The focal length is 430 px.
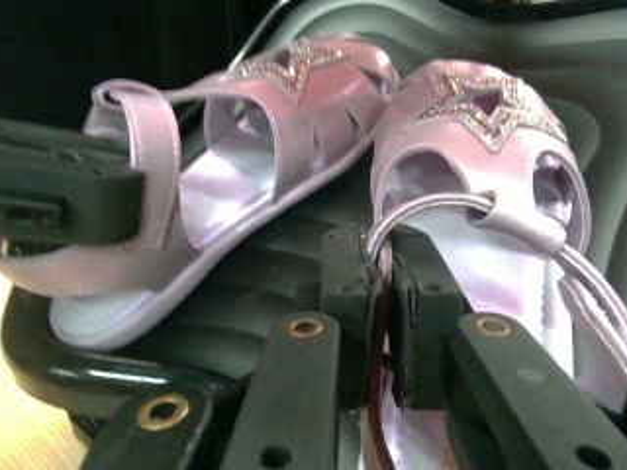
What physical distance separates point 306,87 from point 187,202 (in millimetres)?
70

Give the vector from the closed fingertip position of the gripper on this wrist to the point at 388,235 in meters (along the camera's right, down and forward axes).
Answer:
(0.005, -0.006, -0.003)

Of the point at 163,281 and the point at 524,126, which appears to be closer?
the point at 524,126

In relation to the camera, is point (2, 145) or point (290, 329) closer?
point (290, 329)

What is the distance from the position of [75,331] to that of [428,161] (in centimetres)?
14.3

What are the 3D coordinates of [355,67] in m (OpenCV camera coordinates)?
(0.018, -0.070, 0.177)

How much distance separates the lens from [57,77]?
103.0 cm

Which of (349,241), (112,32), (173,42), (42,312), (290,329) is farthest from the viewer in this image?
(173,42)

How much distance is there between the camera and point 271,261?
0.178 m

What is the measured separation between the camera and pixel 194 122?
241 millimetres

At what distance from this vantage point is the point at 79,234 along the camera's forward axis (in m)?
0.116

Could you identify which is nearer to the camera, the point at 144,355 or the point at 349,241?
the point at 349,241

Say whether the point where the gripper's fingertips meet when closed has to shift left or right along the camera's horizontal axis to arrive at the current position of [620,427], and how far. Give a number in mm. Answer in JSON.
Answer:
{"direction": "right", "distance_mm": 27}

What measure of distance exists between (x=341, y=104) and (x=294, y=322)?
0.392 ft

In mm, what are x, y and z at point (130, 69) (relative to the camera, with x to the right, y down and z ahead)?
(-485, -440, 1152)

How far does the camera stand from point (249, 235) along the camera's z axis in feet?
0.618

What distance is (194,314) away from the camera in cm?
17.2

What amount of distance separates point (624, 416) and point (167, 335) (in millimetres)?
148

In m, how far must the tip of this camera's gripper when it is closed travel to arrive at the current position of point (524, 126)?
0.060

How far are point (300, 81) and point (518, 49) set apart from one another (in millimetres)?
121

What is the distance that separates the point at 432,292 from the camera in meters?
0.075

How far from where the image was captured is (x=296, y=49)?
175 mm

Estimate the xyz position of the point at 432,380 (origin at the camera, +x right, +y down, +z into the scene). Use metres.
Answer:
(0.022, 0.027, 0.077)

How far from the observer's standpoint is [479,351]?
2.49 inches

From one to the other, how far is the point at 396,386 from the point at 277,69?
0.131m

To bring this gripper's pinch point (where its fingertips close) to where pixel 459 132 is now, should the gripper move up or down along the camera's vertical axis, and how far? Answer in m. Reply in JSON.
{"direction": "up", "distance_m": 0.036}

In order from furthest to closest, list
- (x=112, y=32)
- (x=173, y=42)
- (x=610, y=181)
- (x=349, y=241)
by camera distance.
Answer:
1. (x=173, y=42)
2. (x=112, y=32)
3. (x=610, y=181)
4. (x=349, y=241)
